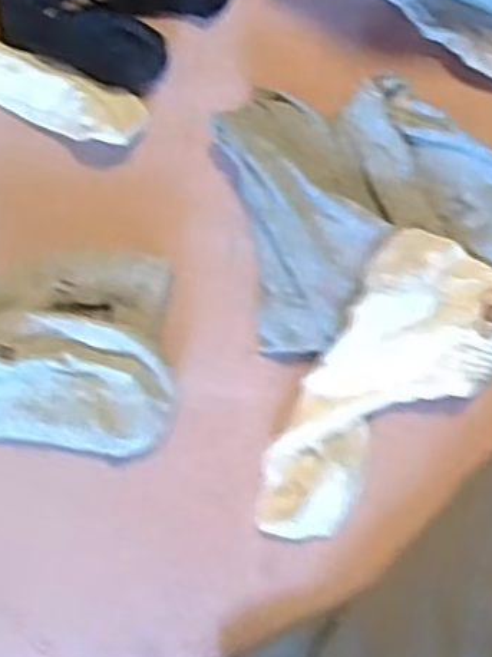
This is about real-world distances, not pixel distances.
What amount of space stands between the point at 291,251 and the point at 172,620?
194mm

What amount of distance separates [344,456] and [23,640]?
18.1 centimetres

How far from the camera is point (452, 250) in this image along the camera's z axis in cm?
47.7

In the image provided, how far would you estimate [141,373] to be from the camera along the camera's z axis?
1.541 ft

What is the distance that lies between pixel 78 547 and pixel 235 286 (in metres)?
0.153

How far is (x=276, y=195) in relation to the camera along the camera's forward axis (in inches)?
18.20

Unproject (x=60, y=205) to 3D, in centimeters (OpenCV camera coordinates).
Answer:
(-10.2, -7.0, 50.7)

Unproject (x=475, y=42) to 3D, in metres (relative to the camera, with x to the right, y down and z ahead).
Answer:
(0.131, -0.163, 0.482)

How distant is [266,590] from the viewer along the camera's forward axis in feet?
1.597

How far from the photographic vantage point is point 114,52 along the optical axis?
492mm

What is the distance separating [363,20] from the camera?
1.670 feet

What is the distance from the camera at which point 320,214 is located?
462mm

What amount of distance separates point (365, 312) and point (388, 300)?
1.3 cm

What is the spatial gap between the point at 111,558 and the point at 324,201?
21.1cm

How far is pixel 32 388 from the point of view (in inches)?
18.48

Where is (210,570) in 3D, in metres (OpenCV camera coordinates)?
(-0.016, 0.119, 0.489)

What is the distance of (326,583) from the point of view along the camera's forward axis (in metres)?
0.479
